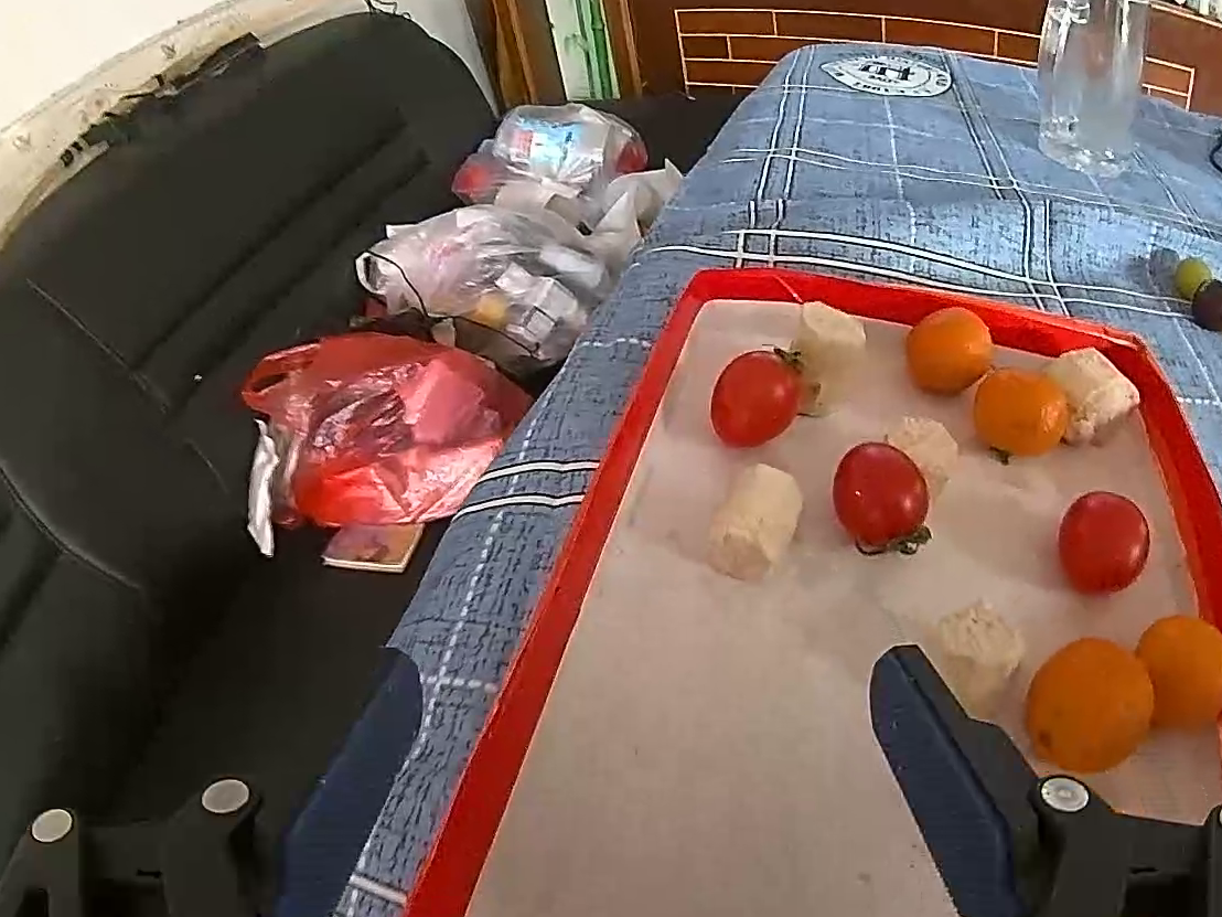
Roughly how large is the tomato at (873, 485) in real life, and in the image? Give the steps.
True size ≈ 3.2 cm
Opposite edges: (854, 446), (902, 541)
Size in pixels = √((902 - 854)² + (541 - 446)²) = 106 px
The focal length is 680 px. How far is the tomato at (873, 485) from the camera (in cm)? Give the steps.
Distance from the camera = focal length · true size / size in pixels = 680 · 3.2 / 106 = 20.5 cm
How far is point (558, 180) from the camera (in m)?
0.897
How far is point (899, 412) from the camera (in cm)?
24.4
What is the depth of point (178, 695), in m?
0.582
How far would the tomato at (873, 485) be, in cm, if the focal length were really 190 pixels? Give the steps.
Distance from the camera = focal length · true size / size in pixels = 190 · 3.2 / 106 = 5.7 cm
